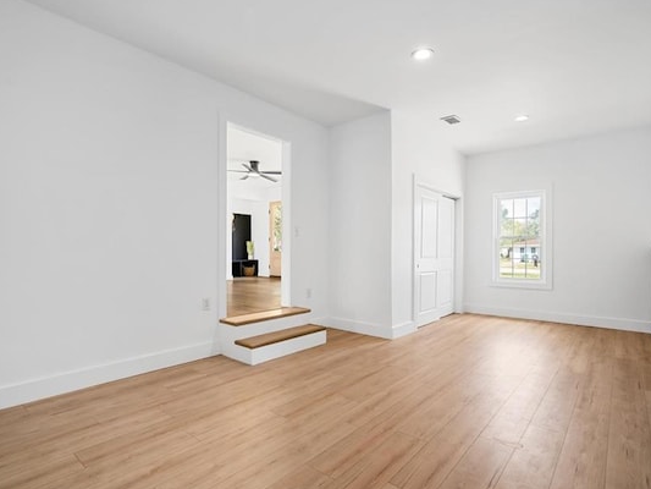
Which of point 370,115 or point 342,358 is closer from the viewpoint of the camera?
point 342,358

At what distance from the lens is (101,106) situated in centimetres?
299

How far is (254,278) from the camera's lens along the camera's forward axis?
11.6m

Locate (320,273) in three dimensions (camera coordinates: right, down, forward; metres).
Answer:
(-0.07, 0.39, 5.08)

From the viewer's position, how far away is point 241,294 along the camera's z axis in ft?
23.8

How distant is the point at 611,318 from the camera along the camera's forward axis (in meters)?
5.22

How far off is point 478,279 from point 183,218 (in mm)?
4979

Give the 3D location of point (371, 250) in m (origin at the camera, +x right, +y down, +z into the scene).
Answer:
(0.59, 0.07, 4.75)

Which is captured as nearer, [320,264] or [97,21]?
[97,21]

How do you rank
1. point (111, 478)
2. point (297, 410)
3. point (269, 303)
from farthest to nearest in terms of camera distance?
point (269, 303), point (297, 410), point (111, 478)

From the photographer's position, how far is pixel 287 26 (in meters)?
2.82

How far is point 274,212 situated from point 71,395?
945 cm

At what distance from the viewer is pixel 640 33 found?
113 inches

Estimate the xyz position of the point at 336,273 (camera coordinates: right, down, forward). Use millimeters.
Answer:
(150, 395, 5114)

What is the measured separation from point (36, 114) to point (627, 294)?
22.5 ft

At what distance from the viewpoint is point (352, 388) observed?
2931mm

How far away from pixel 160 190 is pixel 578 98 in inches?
177

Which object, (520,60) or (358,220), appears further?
(358,220)

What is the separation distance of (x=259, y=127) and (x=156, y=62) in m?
1.24

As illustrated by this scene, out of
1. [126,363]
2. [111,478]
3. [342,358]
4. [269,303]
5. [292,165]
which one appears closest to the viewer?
[111,478]

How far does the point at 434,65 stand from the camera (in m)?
3.41

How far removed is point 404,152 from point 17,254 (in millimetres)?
4107

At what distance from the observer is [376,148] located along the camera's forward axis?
4.73 meters
